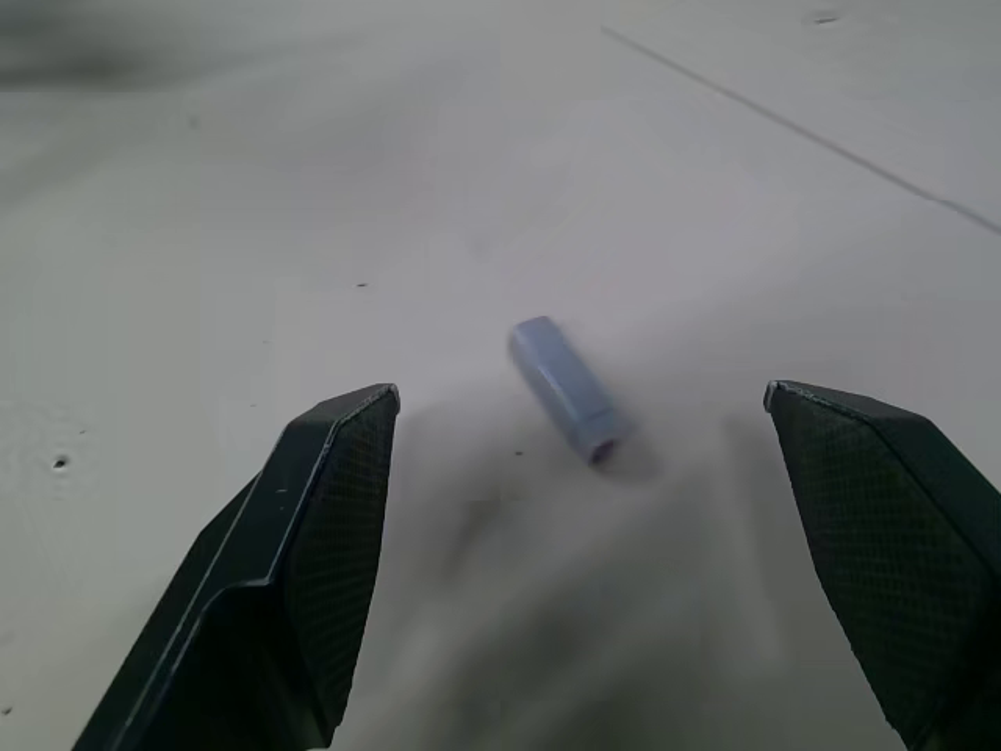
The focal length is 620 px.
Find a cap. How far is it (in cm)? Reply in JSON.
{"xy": [566, 393], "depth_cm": 12.2}
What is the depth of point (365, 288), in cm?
14.8
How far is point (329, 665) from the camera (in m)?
0.067
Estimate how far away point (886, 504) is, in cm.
7.0
